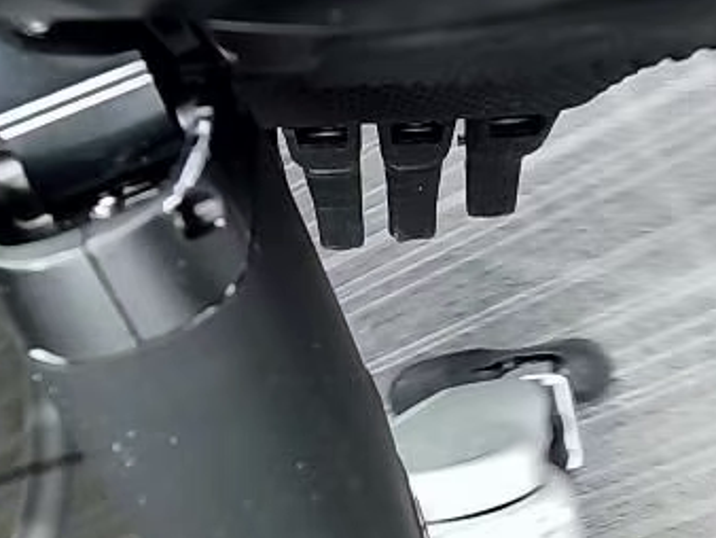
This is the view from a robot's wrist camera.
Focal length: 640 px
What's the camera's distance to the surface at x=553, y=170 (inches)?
23.1 in
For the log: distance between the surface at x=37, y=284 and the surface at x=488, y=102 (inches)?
2.2 in
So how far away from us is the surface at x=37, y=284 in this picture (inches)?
2.5 in
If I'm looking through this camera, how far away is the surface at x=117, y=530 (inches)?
25.5 in
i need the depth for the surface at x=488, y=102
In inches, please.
3.2 in
